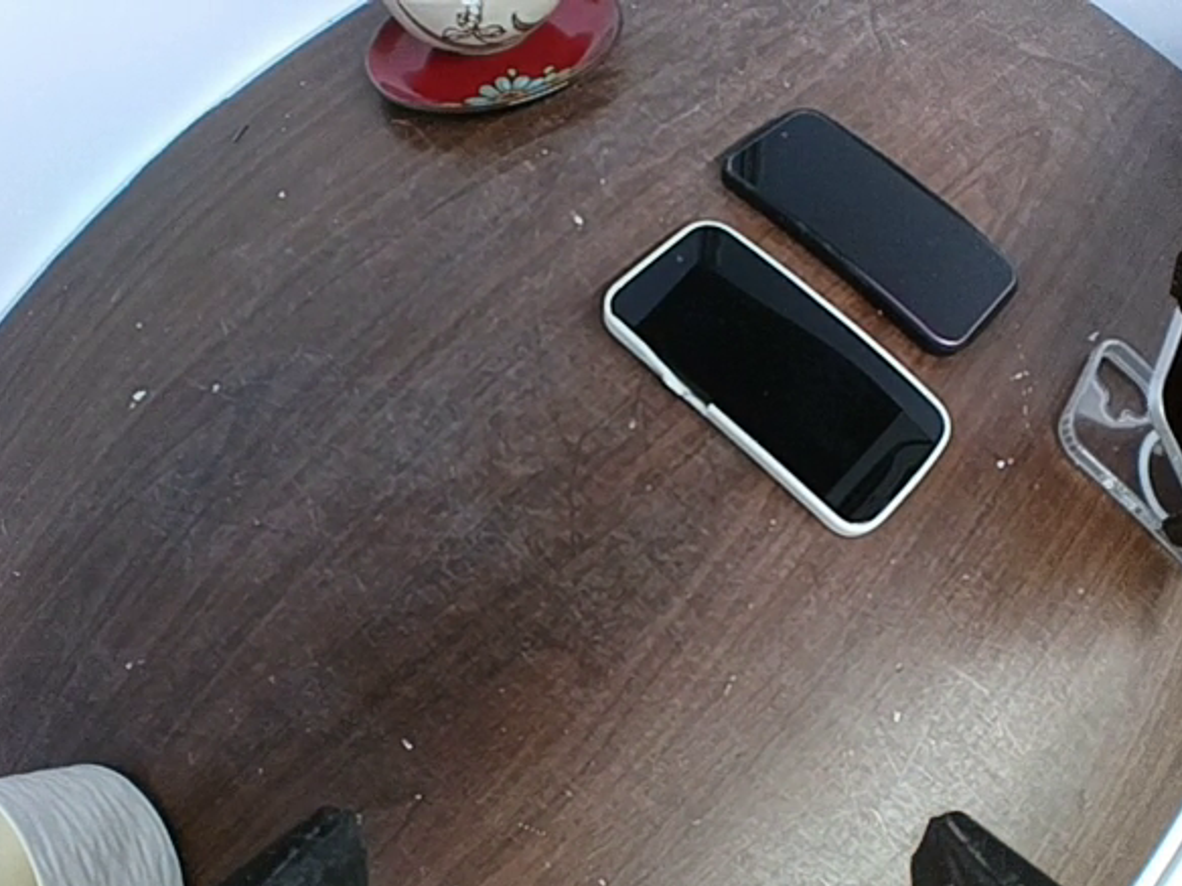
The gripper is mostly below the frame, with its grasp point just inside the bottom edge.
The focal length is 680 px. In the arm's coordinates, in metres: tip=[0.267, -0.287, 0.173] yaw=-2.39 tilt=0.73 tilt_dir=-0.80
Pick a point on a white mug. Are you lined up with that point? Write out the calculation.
White mug: pixel (92, 850)
Spot straight below the gripper: (650, 775)
Offset right in the image ≈ -0.218 m
Offset up in the image ≈ -0.051 m
Image right, in the arm's axes = (cos(yaw), sin(yaw)) = (cos(-2.39), sin(-2.39)) = (-0.731, -0.683)
Image up, in the arm's axes = (-sin(yaw), cos(yaw)) = (0.683, -0.731)
Move = offset right * image right + offset up * image up = -0.218 * (-0.731, -0.683) + (-0.051) * (0.683, -0.731) = (0.125, 0.186) m
Target = tip + move = (0.267, -0.287) + (0.125, 0.186) = (0.392, -0.101) m
Distance to move = sqrt(0.125^2 + 0.186^2) = 0.224 m
Lined up (within 0.02 m)? 0.224 >= 0.02, so no
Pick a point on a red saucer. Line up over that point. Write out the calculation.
Red saucer: pixel (416, 76)
Spot straight below the gripper: (650, 775)
Offset right in the image ≈ -0.135 m
Offset up in the image ≈ 0.366 m
Image right, in the arm's axes = (cos(yaw), sin(yaw)) = (cos(-2.39), sin(-2.39)) = (-0.731, -0.683)
Image up, in the arm's axes = (-sin(yaw), cos(yaw)) = (0.683, -0.731)
Move = offset right * image right + offset up * image up = -0.135 * (-0.731, -0.683) + 0.366 * (0.683, -0.731) = (0.349, -0.175) m
Target = tip + move = (0.267, -0.287) + (0.349, -0.175) = (0.616, -0.462) m
Distance to move = sqrt(0.349^2 + (-0.175)^2) = 0.390 m
Lined up before moving (within 0.02 m)? 0.390 >= 0.02, so no
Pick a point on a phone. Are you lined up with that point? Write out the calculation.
Phone: pixel (745, 343)
Spot straight below the gripper: (650, 775)
Offset right in the image ≈ 0.040 m
Offset up in the image ≈ 0.175 m
Image right, in the arm's axes = (cos(yaw), sin(yaw)) = (cos(-2.39), sin(-2.39)) = (-0.731, -0.683)
Image up, in the arm's axes = (-sin(yaw), cos(yaw)) = (0.683, -0.731)
Move = offset right * image right + offset up * image up = 0.040 * (-0.731, -0.683) + 0.175 * (0.683, -0.731) = (0.090, -0.155) m
Target = tip + move = (0.267, -0.287) + (0.090, -0.155) = (0.357, -0.442) m
Distance to move = sqrt(0.090^2 + (-0.155)^2) = 0.179 m
Lined up (within 0.02 m)? 0.179 >= 0.02, so no
